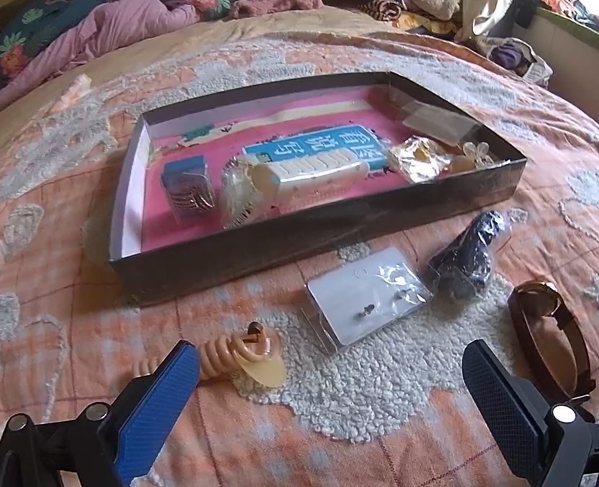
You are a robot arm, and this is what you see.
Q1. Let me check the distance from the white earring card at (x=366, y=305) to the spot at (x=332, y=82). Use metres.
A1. about 0.287m

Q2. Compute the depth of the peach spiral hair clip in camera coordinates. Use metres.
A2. about 0.142m

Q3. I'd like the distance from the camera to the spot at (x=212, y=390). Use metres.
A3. about 0.146m

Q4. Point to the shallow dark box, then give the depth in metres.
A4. (x=319, y=250), 0.197m

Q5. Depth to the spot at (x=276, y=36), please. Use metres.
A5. about 0.670m

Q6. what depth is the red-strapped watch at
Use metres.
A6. about 0.157m

